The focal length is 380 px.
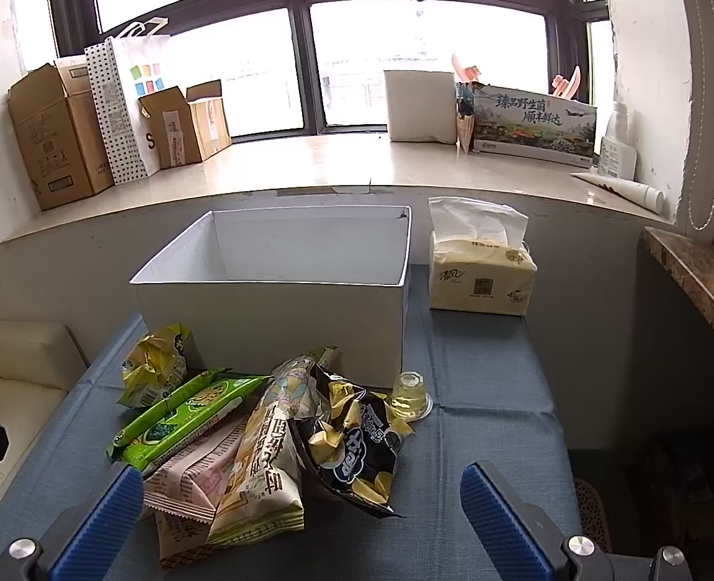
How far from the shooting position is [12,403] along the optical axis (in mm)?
687

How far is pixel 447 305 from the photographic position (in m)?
0.492

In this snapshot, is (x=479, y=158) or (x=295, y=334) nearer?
(x=295, y=334)

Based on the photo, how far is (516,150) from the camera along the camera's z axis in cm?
77.2

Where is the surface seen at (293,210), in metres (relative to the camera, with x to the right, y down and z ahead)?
(-0.085, -0.112, 0.514)

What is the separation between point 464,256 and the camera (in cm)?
46.3

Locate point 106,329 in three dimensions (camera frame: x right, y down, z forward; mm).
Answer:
(-586, 73, 757)

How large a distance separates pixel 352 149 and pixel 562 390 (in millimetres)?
673

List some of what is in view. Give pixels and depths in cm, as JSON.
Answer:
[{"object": "tissue pack", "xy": [482, 274], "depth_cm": 46.0}, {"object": "black-and-yellow bag", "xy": [356, 448], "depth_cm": 24.7}, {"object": "box", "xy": [275, 305], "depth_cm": 34.8}, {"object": "small jelly cup", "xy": [409, 393], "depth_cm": 34.7}]

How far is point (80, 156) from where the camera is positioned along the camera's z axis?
718 millimetres

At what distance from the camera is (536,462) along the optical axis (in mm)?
297

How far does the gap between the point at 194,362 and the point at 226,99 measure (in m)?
0.935

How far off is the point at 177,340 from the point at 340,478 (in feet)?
0.768

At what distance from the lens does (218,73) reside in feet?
3.201

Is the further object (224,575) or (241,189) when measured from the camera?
(241,189)

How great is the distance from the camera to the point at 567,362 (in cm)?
67.4

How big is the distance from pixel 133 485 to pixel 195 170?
2.735 feet

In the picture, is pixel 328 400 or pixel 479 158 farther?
pixel 479 158
